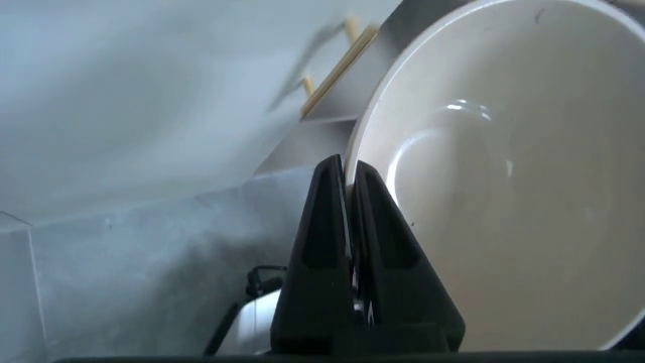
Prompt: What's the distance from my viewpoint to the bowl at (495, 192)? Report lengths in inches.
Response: I'd estimate 6.7 inches.

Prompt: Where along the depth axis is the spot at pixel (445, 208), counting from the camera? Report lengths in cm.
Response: Around 16.9 centimetres.

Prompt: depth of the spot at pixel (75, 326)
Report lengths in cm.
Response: About 64.2 centimetres.

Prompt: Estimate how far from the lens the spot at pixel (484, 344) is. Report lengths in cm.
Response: It's roughly 14.2 centimetres from the lens.

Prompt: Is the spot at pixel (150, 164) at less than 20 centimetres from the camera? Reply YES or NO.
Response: NO

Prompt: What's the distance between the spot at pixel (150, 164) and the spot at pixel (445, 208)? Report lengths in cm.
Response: Just about 38.6 centimetres.

